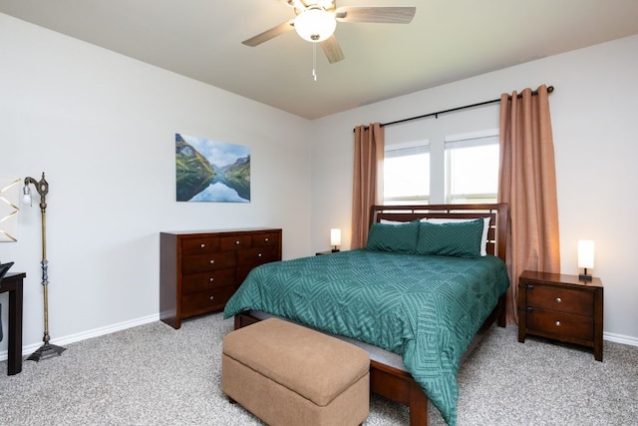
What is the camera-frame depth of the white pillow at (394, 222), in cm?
398.8
